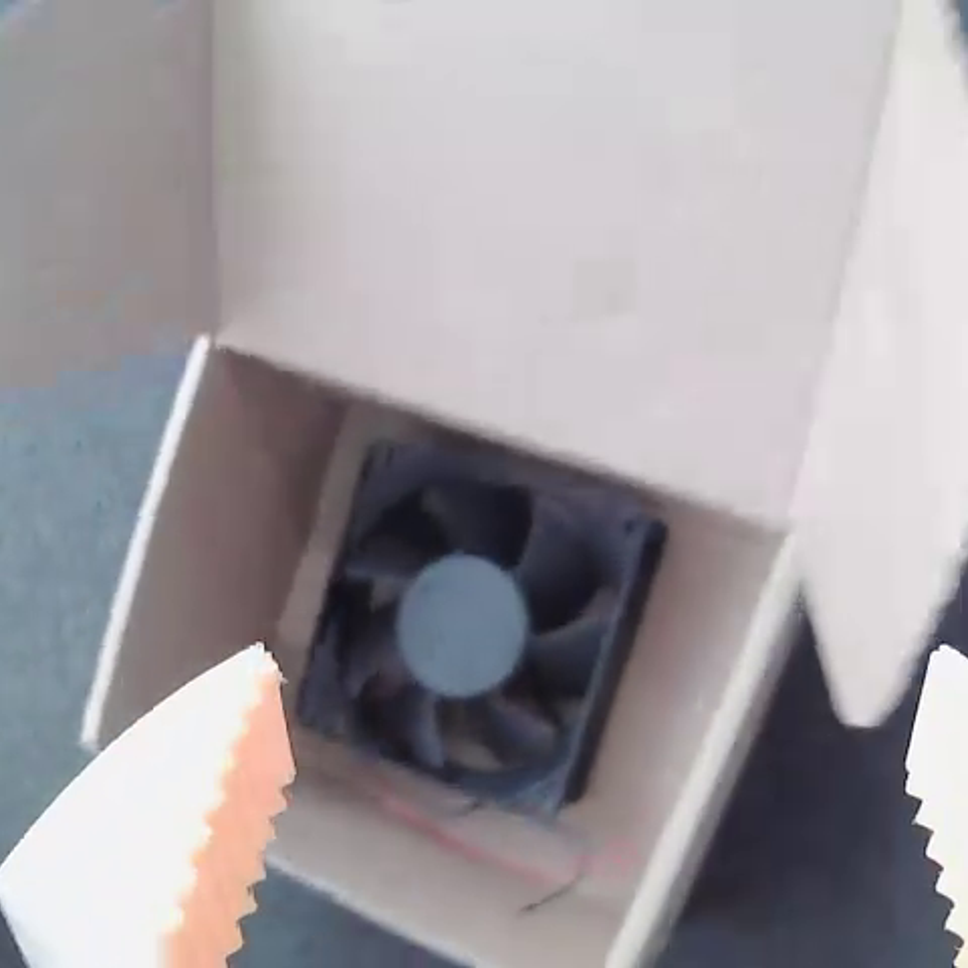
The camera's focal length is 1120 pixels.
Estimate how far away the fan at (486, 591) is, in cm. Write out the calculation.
Actual size ≈ 10.1 cm
Edges: (430, 774), (523, 472)
Apparent size = √((523 − 430)² + (774 − 472)²) = 316 px
Distance = focal length × actual size / apparent size = 1120 × 10.1 / 316 = 35.8 cm
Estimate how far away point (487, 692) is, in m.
0.34
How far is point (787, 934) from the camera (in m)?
0.32
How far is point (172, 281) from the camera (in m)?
0.26
